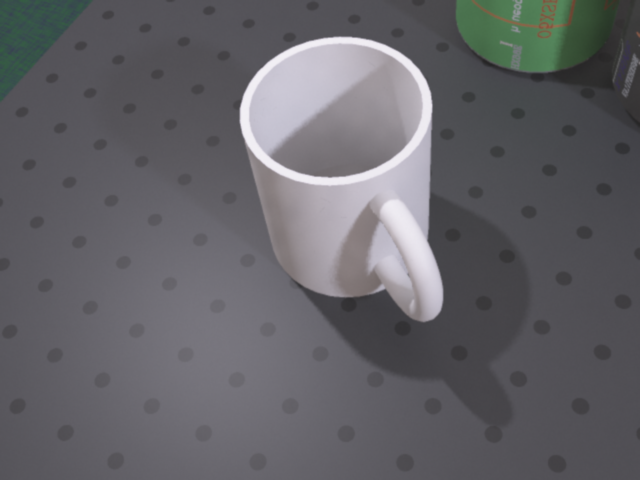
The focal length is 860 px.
the spot at pixel (x=262, y=104) z distance from camera - 32 cm
the mug @ (x=345, y=134) z-depth - 36 cm
the spot at pixel (x=310, y=382) range from camera - 33 cm
d(the spot at pixel (x=289, y=43), the spot at pixel (x=310, y=382)) - 18 cm
the spot at pixel (x=289, y=43) observed depth - 43 cm
depth reading for the spot at pixel (x=241, y=357) - 34 cm
distance from camera to the spot at pixel (x=278, y=265) - 36 cm
distance between the mug @ (x=345, y=134) and the spot at pixel (x=262, y=104) - 5 cm
